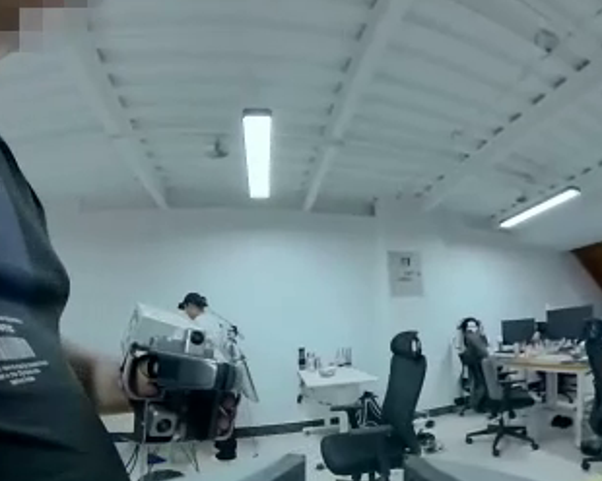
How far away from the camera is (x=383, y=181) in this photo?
11.639 ft

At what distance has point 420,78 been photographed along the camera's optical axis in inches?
79.60

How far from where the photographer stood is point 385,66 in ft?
6.444

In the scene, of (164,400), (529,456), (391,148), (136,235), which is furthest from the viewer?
(136,235)

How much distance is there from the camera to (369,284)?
3580 millimetres

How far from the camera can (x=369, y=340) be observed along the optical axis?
3.346m

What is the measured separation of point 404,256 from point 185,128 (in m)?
2.871

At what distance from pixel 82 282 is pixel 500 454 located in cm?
494.5

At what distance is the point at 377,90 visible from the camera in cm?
219.4

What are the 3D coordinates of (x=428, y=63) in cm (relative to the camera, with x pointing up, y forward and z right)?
(128.0, 187.4, 82.3)

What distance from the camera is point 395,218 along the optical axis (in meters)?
3.884

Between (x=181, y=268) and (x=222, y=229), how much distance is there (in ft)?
2.219

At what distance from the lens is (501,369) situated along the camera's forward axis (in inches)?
103.86

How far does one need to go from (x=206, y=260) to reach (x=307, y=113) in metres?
2.028

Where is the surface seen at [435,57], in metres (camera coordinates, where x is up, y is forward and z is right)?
(1.303, 1.818, 0.856)

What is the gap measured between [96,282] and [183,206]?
1.431m

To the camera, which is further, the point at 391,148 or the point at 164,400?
the point at 391,148

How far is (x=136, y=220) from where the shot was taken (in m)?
3.655

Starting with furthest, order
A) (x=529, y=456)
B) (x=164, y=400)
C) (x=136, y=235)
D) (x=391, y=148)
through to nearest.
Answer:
(x=136, y=235) > (x=391, y=148) > (x=529, y=456) > (x=164, y=400)

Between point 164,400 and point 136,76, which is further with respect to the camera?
point 136,76

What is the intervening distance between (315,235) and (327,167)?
1.040 meters

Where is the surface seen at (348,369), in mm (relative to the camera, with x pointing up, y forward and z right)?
(-1331, 2801, 480)
